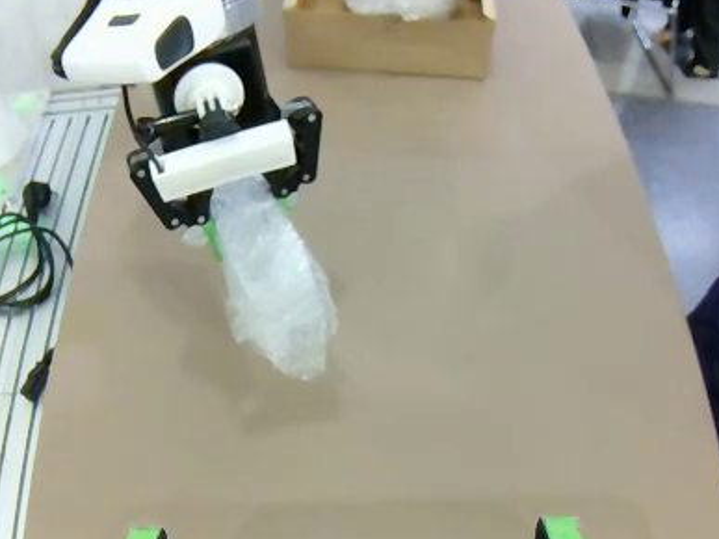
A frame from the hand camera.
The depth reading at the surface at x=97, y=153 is nine hundred eighteen millimetres.
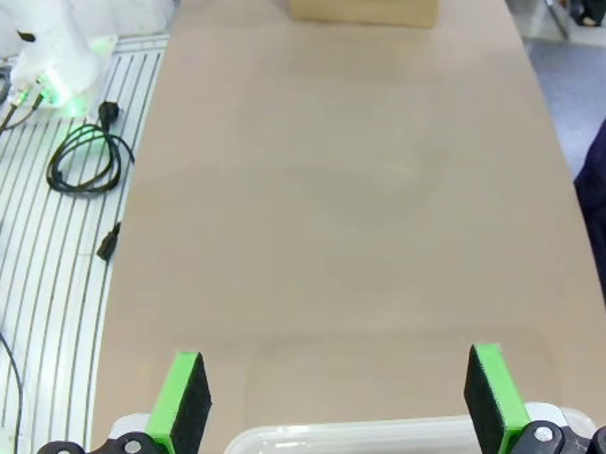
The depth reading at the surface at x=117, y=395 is four hundred ninety-nine millimetres.
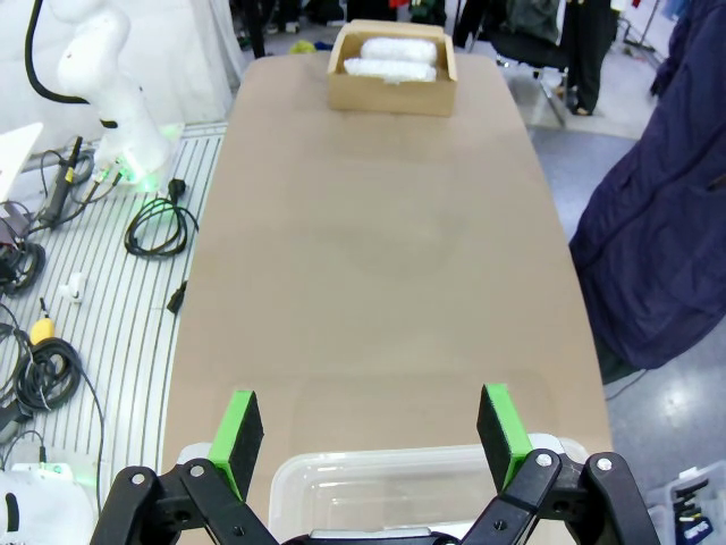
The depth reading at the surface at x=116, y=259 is seven hundred seventy-four millimetres.
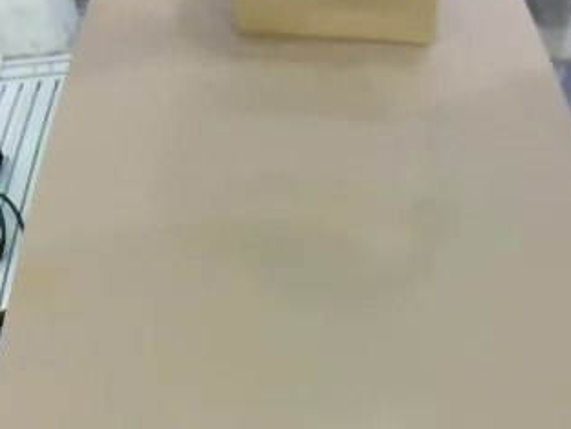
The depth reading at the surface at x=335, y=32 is eight hundred two millimetres.
